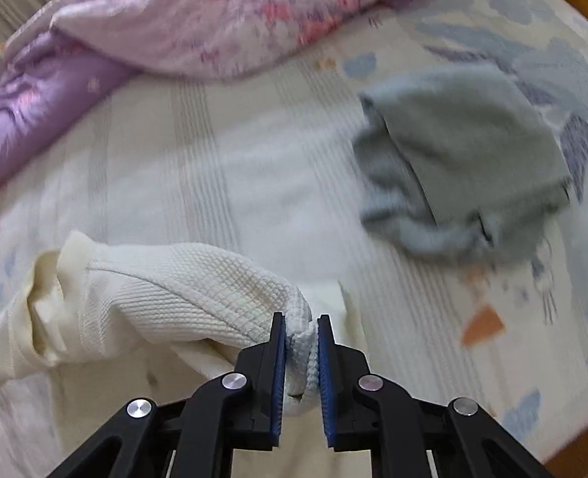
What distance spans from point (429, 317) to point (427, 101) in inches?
9.44

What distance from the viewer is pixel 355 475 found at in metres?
0.265

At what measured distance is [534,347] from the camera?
272 mm

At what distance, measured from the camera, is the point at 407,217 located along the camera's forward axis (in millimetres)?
326

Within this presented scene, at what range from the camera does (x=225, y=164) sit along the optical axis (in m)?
0.421

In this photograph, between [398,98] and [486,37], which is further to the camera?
[486,37]

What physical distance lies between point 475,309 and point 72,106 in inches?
34.13

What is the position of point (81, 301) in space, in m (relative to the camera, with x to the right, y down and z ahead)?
(-0.147, 0.042, 0.173)

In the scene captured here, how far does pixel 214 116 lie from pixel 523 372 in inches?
22.53

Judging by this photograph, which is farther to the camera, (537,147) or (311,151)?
(311,151)

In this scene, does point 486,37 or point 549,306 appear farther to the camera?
point 486,37

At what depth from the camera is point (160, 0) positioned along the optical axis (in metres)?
0.415

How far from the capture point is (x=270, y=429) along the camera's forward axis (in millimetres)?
65

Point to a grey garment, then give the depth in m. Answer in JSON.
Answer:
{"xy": [462, 160], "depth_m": 0.285}

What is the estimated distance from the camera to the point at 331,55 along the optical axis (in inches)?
18.29

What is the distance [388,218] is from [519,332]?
0.218 meters

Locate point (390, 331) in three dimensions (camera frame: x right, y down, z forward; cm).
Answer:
(10.4, 9.9, 31.0)

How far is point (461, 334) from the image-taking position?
30.0 centimetres
